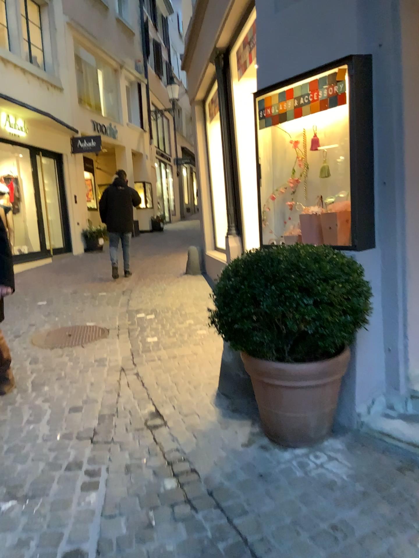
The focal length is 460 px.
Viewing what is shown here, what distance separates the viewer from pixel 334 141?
2578 millimetres

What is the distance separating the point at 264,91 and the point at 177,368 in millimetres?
2025

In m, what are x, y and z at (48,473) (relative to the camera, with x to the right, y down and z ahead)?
(-0.77, 0.96, 2.21)

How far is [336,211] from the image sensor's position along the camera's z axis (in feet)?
8.36

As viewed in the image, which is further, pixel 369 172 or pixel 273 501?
pixel 369 172

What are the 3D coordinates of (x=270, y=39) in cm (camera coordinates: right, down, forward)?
(37, -138, 273)

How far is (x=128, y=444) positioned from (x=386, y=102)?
7.23 feet

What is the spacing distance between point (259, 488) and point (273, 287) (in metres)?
0.87

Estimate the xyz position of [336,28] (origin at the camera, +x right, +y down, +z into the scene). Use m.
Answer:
(0.66, -1.26, 2.39)

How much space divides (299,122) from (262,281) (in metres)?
1.23

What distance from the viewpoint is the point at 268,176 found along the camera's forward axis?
119 inches

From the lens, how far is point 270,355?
2.24 meters

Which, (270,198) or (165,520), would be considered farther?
(270,198)

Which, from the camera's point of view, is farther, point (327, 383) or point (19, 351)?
point (19, 351)

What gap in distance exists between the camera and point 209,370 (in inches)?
134

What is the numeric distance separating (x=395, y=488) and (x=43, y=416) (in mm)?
1973

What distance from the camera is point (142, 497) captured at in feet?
6.56

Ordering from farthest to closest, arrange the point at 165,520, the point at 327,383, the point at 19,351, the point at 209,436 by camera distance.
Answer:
the point at 19,351
the point at 209,436
the point at 327,383
the point at 165,520

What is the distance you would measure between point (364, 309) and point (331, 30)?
1.45 m

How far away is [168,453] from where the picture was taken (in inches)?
92.1

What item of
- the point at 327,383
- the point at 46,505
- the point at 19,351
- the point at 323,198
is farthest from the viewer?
the point at 19,351

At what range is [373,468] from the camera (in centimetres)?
212

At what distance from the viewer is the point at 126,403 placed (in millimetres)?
2953
